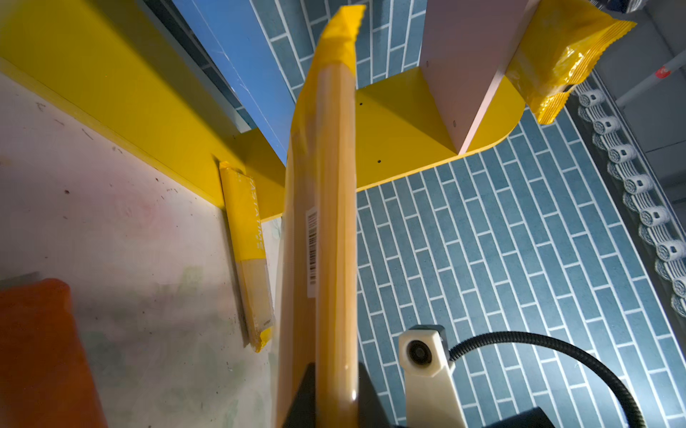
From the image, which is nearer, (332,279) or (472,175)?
(332,279)

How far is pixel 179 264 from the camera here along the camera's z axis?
27.6 centimetres

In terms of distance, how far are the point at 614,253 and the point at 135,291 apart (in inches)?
36.99

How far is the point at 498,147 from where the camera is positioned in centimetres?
67.2

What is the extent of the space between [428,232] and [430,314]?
0.680 feet

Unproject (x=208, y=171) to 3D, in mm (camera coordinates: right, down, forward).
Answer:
(-188, -88, 361)

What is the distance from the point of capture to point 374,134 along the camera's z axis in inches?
17.90

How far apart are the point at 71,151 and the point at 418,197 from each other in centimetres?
67.5

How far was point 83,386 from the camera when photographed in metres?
0.140

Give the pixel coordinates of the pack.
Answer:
(326, 186)

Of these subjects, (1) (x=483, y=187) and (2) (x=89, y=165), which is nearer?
(2) (x=89, y=165)

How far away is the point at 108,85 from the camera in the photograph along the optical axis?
9.22 inches

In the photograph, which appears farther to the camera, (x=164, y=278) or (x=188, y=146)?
(x=188, y=146)

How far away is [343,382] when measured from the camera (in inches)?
2.61

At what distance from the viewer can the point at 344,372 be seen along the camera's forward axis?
0.067 meters

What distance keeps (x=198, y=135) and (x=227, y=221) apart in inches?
5.01

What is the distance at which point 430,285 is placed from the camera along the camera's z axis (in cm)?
65.3

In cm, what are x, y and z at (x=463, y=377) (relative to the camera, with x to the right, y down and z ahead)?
(33.1, 34.0, 61.0)
